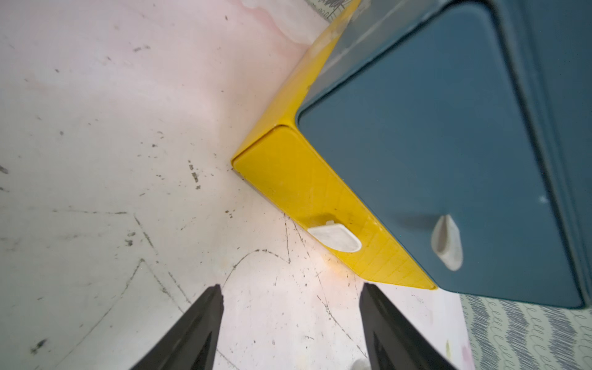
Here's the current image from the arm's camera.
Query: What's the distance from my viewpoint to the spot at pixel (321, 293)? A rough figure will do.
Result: Approx. 192 millimetres
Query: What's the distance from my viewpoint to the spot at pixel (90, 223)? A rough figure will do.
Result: Approx. 106 millimetres
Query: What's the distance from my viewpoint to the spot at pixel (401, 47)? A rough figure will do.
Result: Approx. 65 millimetres
